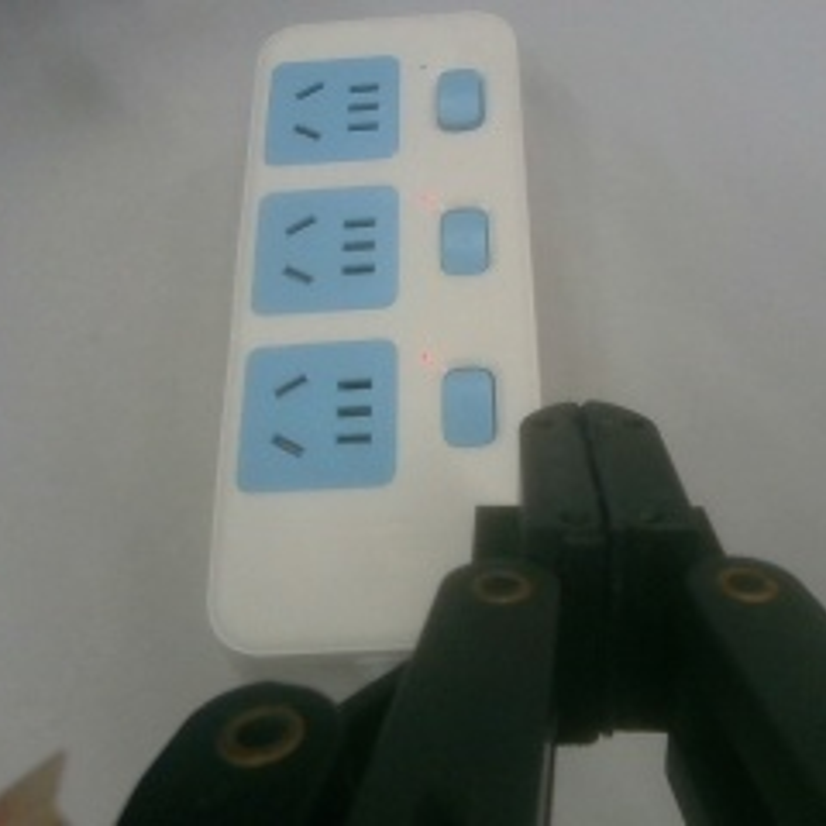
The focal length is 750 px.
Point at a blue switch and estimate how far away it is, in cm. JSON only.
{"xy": [469, 404], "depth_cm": 16.4}
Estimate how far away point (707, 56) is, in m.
0.23
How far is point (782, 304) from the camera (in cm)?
20.2
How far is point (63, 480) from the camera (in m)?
0.19
